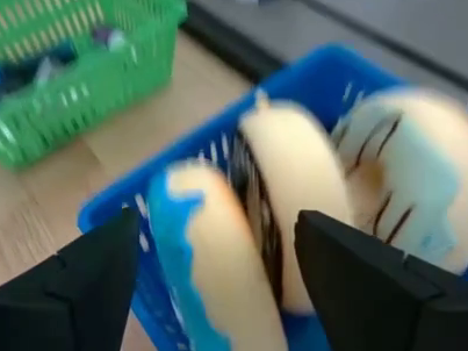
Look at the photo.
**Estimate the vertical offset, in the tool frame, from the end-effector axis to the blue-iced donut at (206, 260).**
down 1 centimetre

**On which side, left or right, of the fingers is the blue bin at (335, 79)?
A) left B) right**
B) right

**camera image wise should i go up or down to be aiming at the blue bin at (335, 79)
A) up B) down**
A) up

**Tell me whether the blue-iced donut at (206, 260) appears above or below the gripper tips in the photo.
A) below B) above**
A) below

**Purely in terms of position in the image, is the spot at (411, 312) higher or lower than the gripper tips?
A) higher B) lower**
B) lower

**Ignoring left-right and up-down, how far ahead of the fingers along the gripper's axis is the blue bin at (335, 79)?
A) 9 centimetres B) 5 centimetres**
A) 9 centimetres

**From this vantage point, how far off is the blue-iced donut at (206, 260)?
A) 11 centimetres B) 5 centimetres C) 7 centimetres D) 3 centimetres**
A) 11 centimetres

